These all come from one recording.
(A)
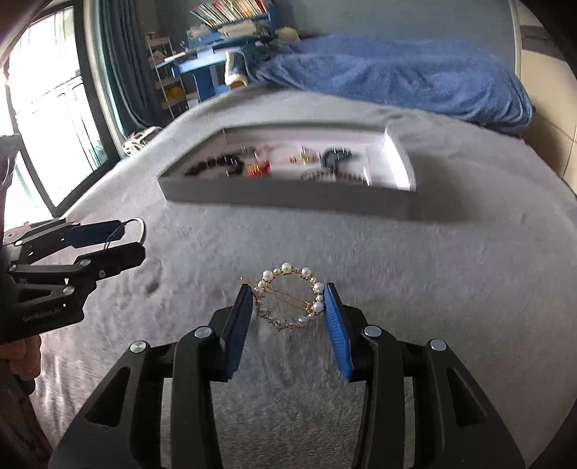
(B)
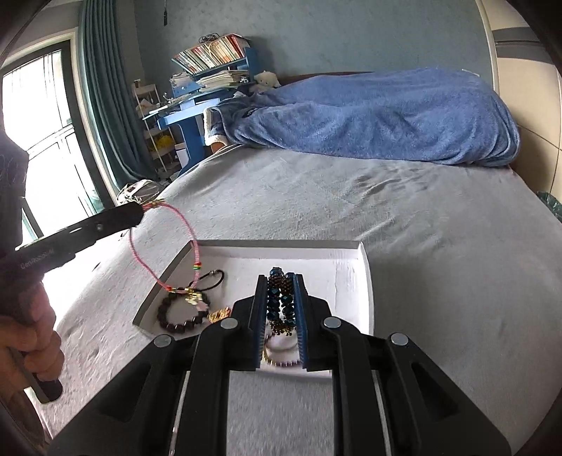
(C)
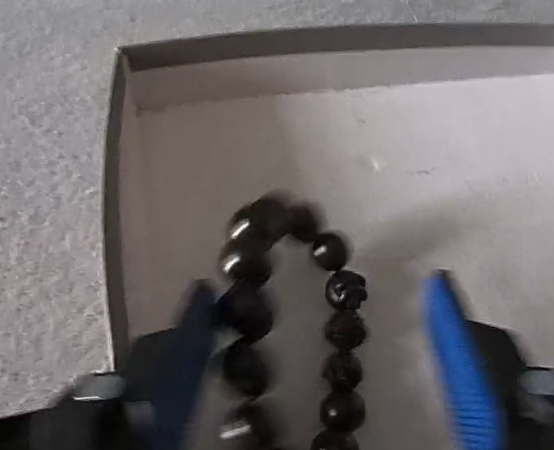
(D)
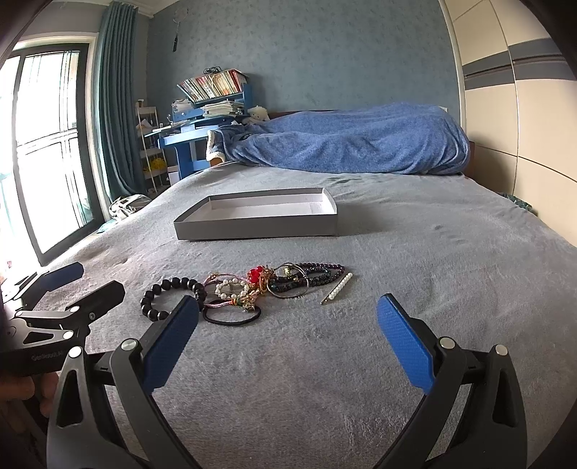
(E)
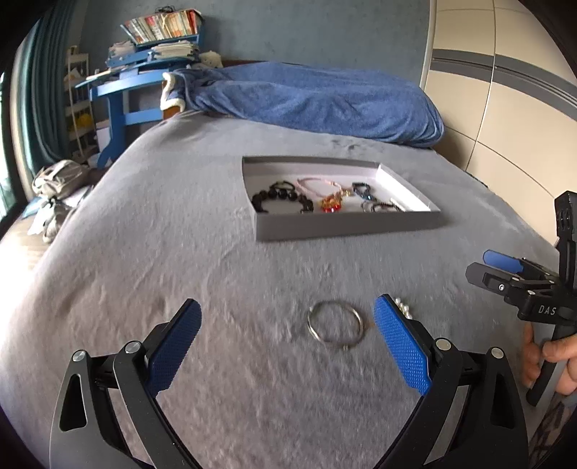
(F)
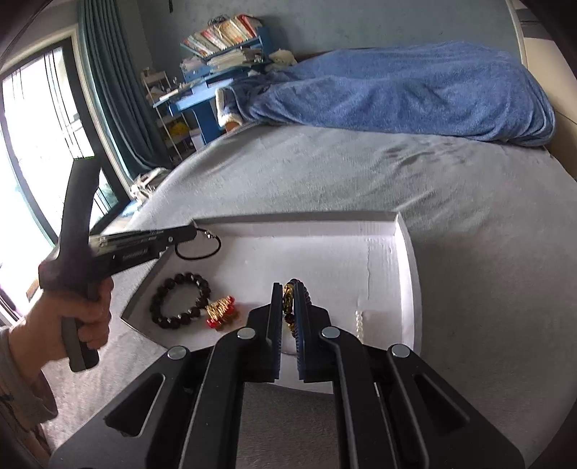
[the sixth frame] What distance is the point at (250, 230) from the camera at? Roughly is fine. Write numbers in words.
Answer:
Thirty centimetres.
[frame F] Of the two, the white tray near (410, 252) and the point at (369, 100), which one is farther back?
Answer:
The point at (369, 100).
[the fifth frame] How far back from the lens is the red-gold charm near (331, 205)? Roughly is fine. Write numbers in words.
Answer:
Thirty centimetres.
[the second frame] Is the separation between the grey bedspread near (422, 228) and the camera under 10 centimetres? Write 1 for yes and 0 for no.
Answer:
0
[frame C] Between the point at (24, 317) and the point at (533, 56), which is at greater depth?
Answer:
The point at (533, 56).
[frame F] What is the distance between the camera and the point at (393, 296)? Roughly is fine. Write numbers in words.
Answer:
Nineteen centimetres.
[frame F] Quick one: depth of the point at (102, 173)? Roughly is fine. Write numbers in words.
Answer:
One hundred forty-three centimetres.
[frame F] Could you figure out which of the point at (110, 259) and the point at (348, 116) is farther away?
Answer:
The point at (348, 116).
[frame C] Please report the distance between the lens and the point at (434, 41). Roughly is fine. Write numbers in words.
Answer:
Twenty-three centimetres.
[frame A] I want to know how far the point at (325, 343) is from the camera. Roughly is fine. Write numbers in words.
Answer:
Thirteen centimetres.
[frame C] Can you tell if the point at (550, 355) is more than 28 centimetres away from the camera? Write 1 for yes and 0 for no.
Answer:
0
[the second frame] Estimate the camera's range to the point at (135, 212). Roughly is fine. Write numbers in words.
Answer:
Fourteen centimetres.
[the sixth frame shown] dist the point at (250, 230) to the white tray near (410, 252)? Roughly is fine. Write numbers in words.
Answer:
Twenty centimetres.
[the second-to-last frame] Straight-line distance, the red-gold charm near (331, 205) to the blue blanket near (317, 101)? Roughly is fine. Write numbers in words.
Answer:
Seventy-nine centimetres.
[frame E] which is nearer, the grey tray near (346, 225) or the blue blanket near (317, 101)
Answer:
The grey tray.
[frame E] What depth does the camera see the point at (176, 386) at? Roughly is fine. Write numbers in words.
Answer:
Eleven centimetres.
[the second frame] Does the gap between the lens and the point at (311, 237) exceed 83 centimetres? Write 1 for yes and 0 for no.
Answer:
0
